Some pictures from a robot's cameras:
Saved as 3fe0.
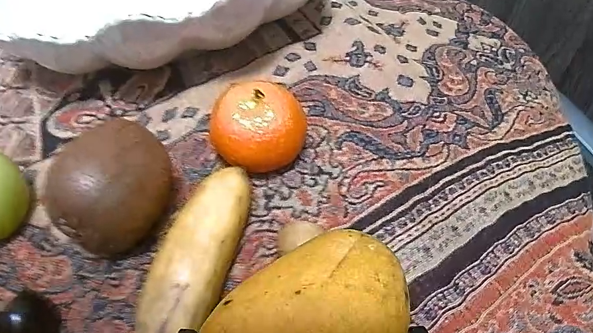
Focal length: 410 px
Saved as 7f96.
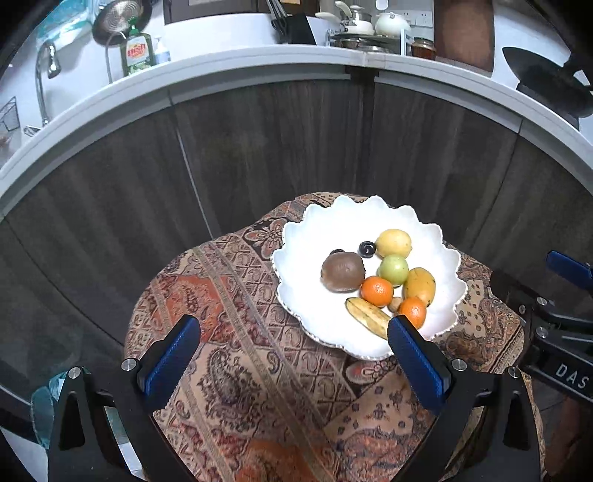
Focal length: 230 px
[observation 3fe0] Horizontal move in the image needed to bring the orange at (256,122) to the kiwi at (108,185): left.
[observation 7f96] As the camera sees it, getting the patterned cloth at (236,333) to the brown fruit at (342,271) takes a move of 146 mm right, 87 mm up and 11 mm forward.
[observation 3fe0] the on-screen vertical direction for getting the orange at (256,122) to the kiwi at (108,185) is down
